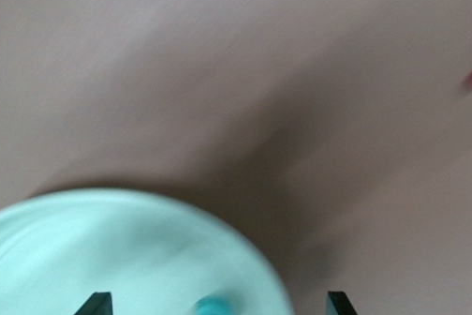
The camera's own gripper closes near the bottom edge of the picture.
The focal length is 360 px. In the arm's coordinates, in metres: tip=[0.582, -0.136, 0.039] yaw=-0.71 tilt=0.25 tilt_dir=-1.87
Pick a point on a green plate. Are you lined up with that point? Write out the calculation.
Green plate: pixel (53, 251)
Going straight down, the gripper lands at: (218, 261)
Error right in the picture ≈ -0.084 m
Error up in the picture ≈ 0.009 m
Picture right, in the arm's axes = (cos(yaw), sin(yaw)) = (cos(-0.71), sin(-0.71)) = (0.758, -0.652)
Picture up, in the arm's axes = (-sin(yaw), cos(yaw)) = (0.652, 0.758)
Move = error right × picture right + error up × picture up = -0.084 × (0.758, -0.652) + 0.009 × (0.652, 0.758) = (-0.058, 0.062) m
New position = tip + move = (0.582, -0.136) + (-0.058, 0.062) = (0.524, -0.074) m
Length of the move = √((-0.058)² + 0.062²) = 0.085 m
Lined up (within 0.02 m)? 0.085 ≥ 0.02, so no
